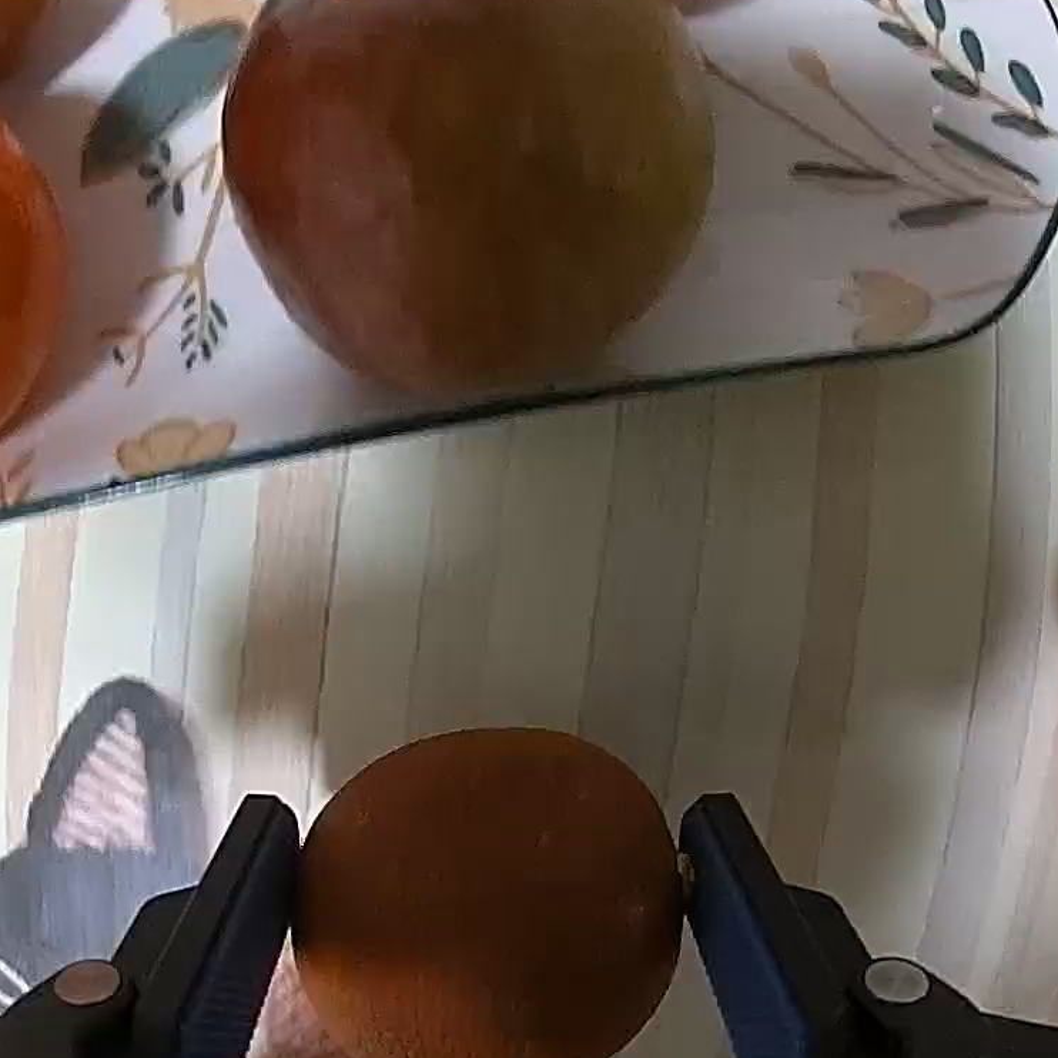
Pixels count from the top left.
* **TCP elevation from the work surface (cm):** 1.7
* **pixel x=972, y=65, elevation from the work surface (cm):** 1.7
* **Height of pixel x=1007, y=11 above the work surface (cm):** 2.5
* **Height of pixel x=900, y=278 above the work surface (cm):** 1.9
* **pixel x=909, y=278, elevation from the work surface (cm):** 2.0
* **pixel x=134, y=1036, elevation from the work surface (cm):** 7.7
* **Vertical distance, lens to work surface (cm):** 14.7
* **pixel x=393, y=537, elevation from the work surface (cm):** 0.0
